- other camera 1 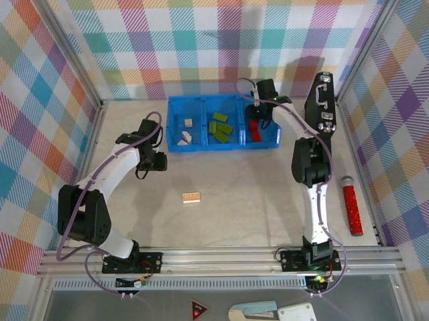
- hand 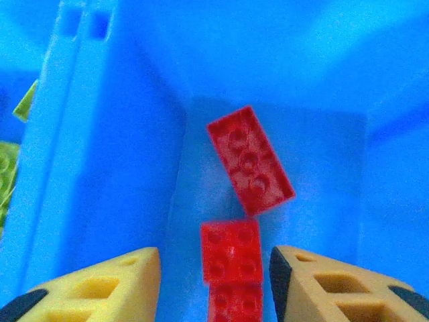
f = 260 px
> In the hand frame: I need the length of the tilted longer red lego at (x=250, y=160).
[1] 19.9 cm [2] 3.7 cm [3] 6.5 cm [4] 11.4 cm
3
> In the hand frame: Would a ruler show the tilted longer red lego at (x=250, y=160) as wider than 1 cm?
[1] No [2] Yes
2
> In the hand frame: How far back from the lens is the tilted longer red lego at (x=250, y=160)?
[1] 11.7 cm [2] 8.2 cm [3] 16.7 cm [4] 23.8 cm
3
